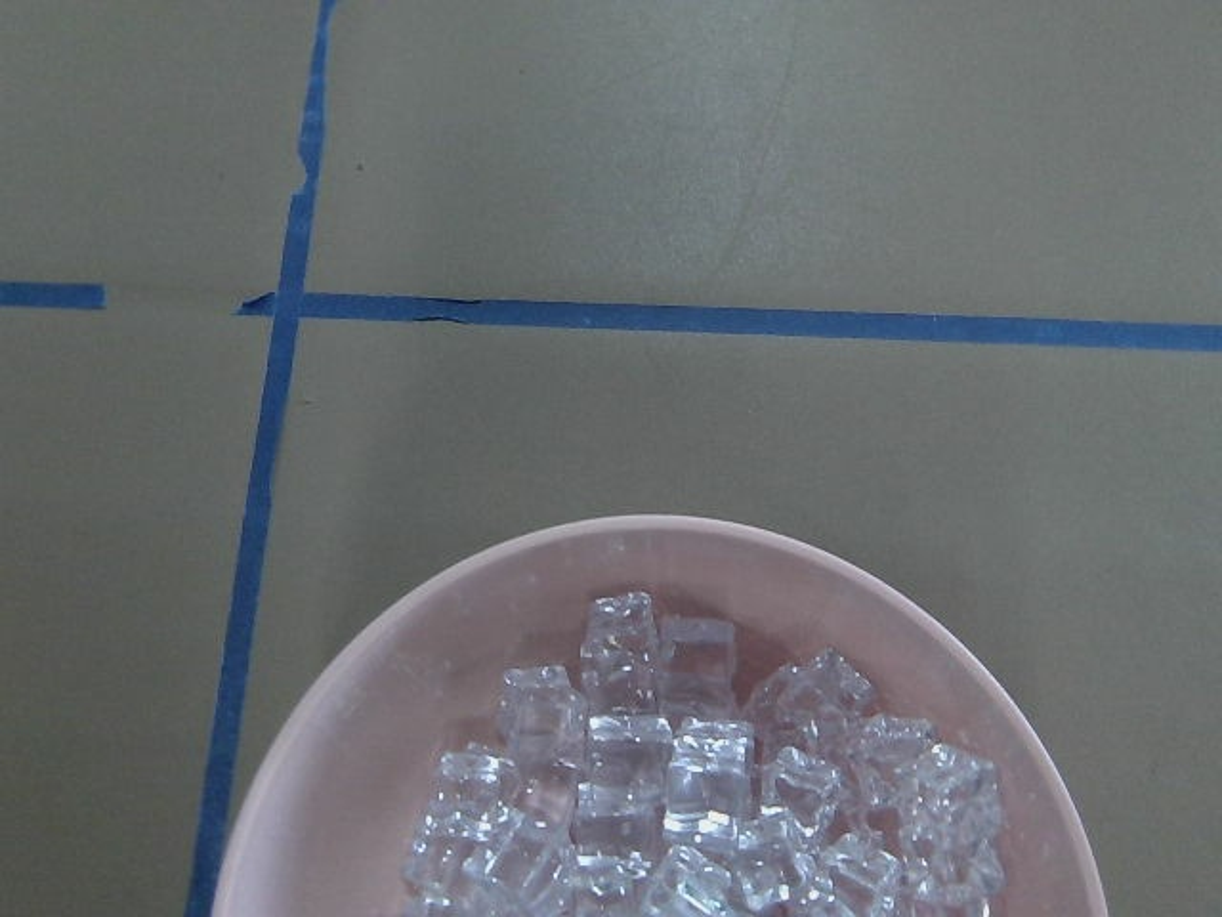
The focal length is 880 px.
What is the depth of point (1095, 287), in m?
0.329
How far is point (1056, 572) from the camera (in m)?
0.310
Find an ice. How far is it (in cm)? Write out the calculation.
Pixel: (711, 763)
Edge pixels: (706, 848), (712, 722)
Size in the image = √((712 - 706)² + (848 - 722)²) = 126 px
Physical size ≈ 3.5 cm
Distance from the camera = focal length × physical size / size in the image = 880 × 3.5 / 126 = 24.4 cm
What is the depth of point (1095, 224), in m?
0.334
